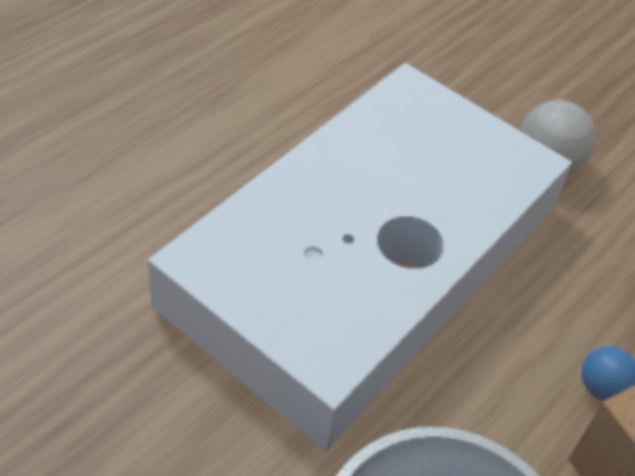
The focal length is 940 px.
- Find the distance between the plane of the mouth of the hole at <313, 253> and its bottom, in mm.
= 3
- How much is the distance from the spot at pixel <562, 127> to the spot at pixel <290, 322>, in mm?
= 200
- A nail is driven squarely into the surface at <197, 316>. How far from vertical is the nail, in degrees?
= 90
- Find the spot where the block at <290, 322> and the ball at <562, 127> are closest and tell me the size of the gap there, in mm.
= 7
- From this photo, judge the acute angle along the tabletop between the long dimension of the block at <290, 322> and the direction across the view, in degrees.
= 50
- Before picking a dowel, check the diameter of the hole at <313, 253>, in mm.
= 9
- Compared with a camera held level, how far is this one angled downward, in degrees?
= 51
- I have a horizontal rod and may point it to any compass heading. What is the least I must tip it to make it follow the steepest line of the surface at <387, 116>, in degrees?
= 0
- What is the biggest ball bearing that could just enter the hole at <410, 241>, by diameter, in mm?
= 33
